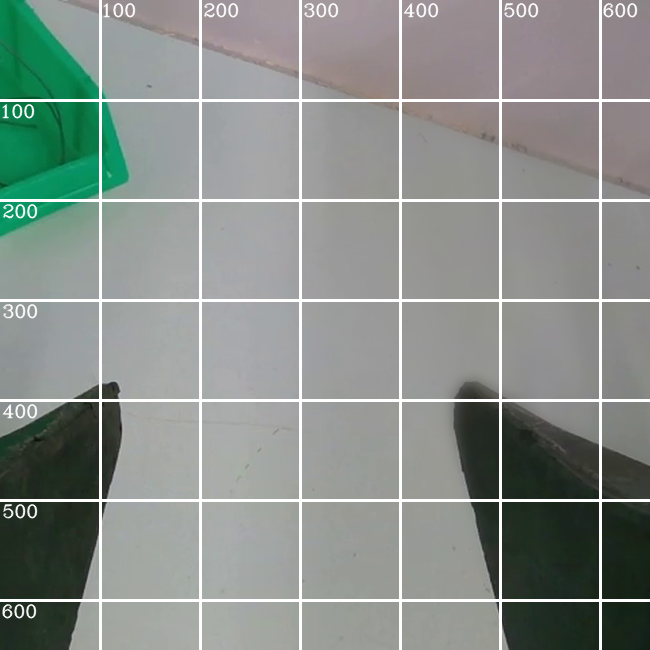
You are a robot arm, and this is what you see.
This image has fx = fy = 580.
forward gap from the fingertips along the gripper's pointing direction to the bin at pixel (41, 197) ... 25.8 cm.
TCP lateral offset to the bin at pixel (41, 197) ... 17.9 cm left.
